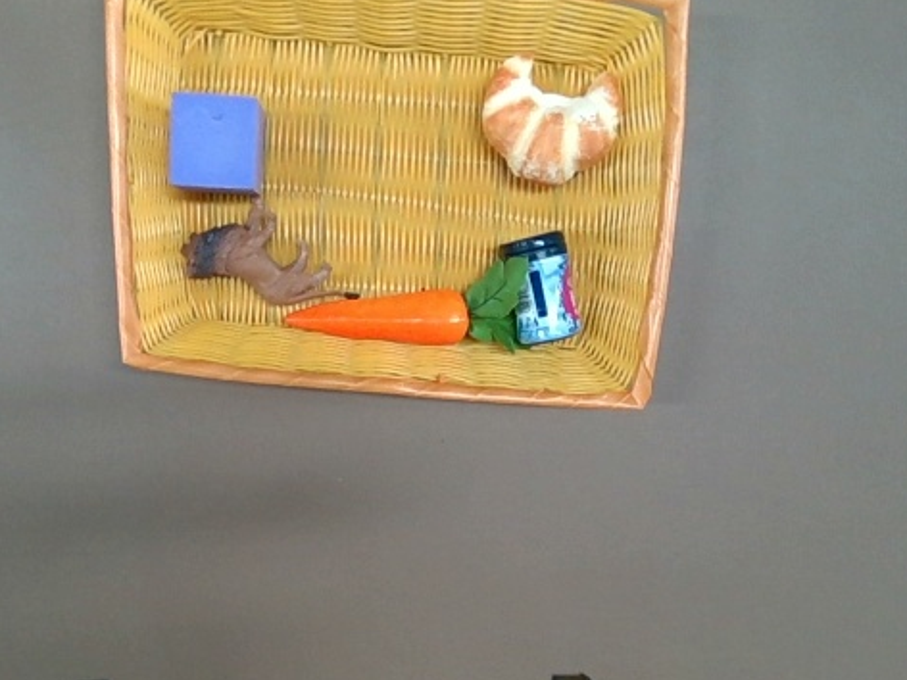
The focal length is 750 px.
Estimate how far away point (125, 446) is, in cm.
62.7
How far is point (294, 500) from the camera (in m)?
0.632
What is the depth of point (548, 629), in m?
0.648
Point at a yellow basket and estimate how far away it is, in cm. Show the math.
Pixel: (369, 60)
Edges: (112, 160), (675, 199)
Size in the image = √((675 - 112)² + (199 - 160)²) = 564 px
Actual size ≈ 39.5 cm
Depth = focal length × actual size / size in the image = 750 × 39.5 / 564 = 52.5 cm
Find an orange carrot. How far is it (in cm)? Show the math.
Pixel: (429, 317)
Edges: (285, 317), (469, 317)
Size in the image = 469 - 285 = 184 px
Actual size ≈ 14.5 cm
Depth = focal length × actual size / size in the image = 750 × 14.5 / 184 = 59.1 cm
